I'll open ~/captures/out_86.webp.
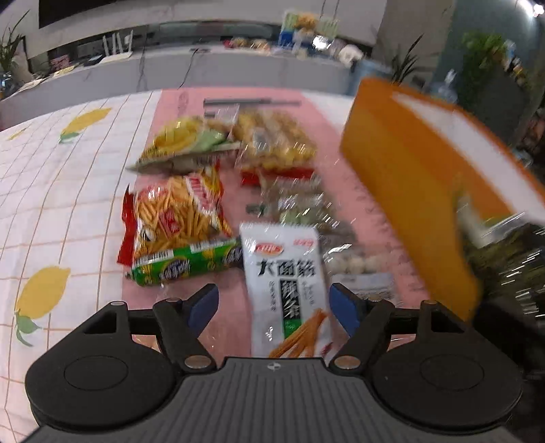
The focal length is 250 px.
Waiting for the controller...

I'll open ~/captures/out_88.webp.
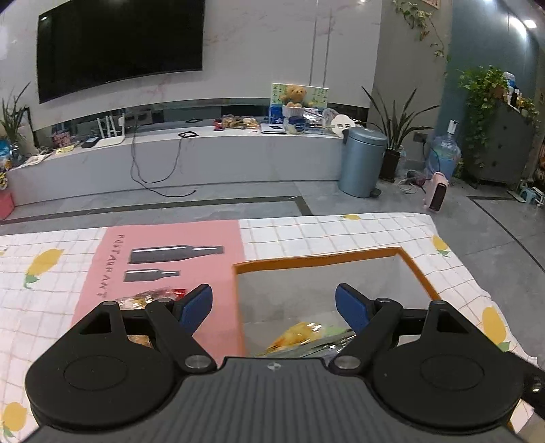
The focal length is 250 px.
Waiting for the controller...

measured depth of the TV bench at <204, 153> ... 1317 millimeters
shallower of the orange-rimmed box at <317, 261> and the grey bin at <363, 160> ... the orange-rimmed box
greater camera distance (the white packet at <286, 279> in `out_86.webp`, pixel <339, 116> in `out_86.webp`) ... pixel <339, 116> in `out_86.webp`
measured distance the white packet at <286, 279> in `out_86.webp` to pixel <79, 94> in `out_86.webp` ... 1581 millimeters
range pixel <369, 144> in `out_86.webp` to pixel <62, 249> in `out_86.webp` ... 330 millimeters
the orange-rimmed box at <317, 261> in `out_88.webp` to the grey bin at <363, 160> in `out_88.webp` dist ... 1212 millimeters
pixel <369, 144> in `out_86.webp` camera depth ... 260 millimeters
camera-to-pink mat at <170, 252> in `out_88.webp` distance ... 406 millimeters
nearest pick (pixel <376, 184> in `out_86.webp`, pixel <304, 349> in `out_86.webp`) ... pixel <304, 349> in `out_86.webp`
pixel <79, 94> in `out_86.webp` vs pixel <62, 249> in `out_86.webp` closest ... pixel <62, 249> in `out_86.webp`
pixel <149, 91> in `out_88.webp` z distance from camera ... 1240 millimeters
